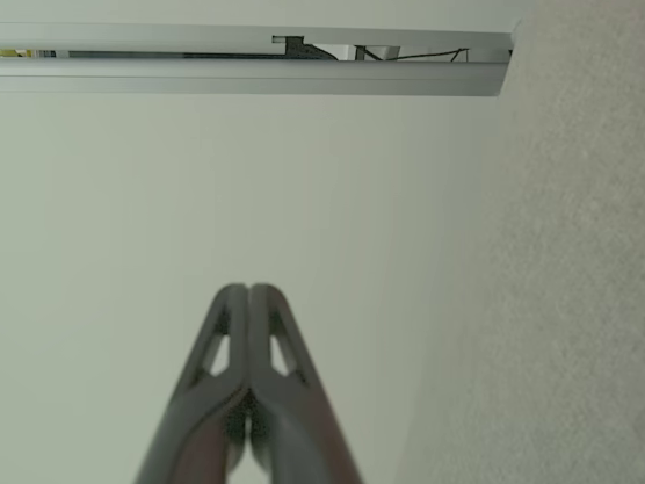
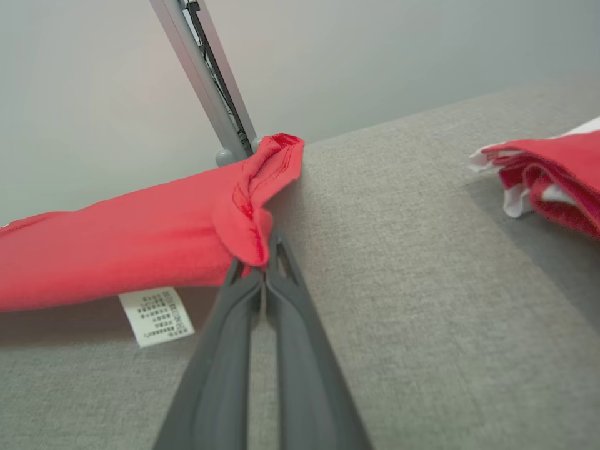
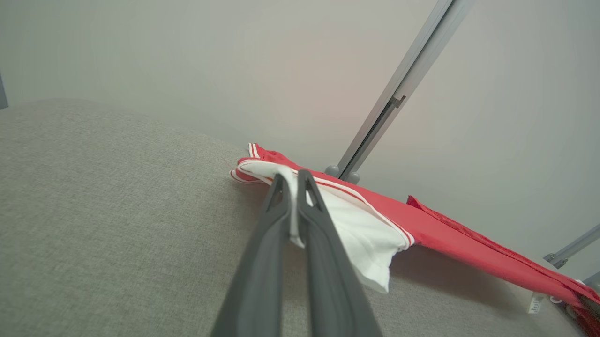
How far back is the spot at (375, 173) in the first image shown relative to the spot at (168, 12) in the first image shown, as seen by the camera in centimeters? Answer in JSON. {"answer_cm": 12.2}
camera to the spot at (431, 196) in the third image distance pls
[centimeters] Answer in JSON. {"answer_cm": 79.0}
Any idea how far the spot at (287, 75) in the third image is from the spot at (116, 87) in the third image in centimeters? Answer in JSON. {"answer_cm": 46.2}
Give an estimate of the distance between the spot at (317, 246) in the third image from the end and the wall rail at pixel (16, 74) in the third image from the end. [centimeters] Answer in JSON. {"answer_cm": 43.1}
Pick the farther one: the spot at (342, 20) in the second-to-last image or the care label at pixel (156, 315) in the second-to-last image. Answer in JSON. {"answer": "spot at (342, 20) in the second-to-last image"}
